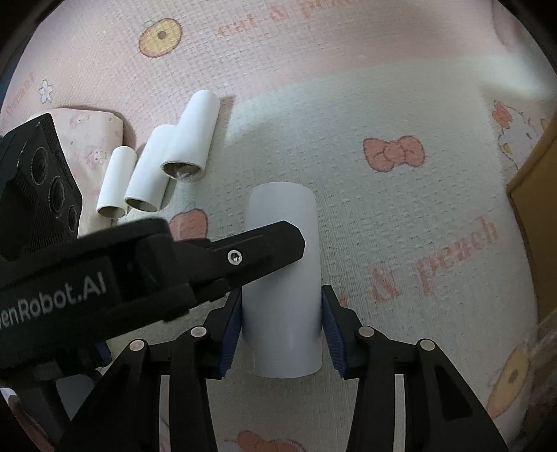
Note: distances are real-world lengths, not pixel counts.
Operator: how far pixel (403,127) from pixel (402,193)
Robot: about 2.7 inches
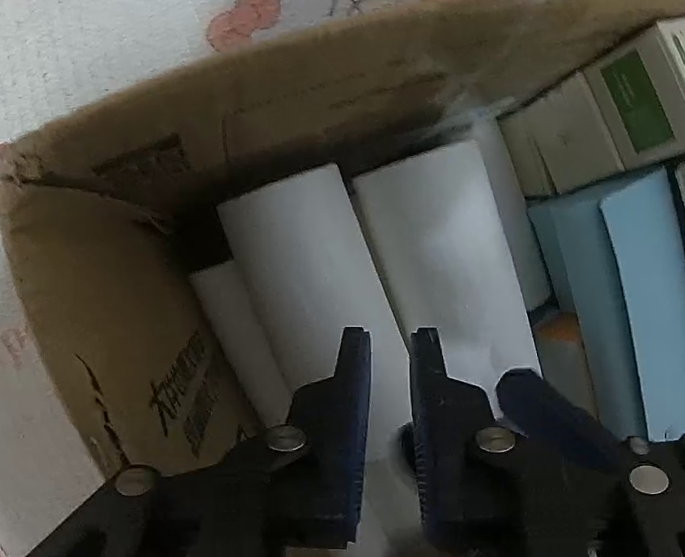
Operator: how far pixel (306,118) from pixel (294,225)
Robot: about 1.6 inches
